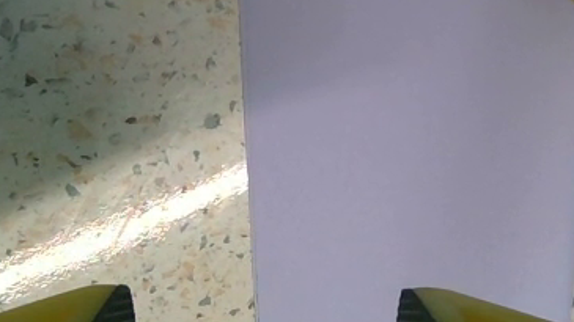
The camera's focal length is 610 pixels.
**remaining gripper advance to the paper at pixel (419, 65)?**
approx. 7.0 centimeters

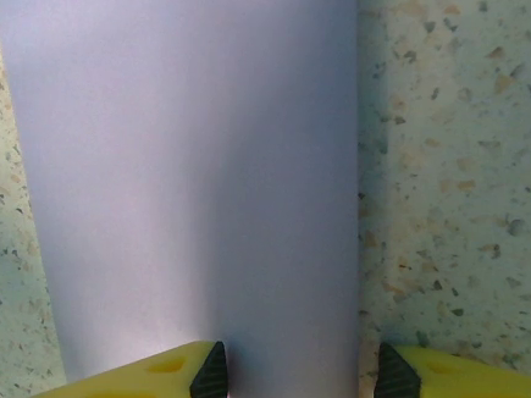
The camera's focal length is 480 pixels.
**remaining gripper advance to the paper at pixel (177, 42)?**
approx. 2.7 centimeters

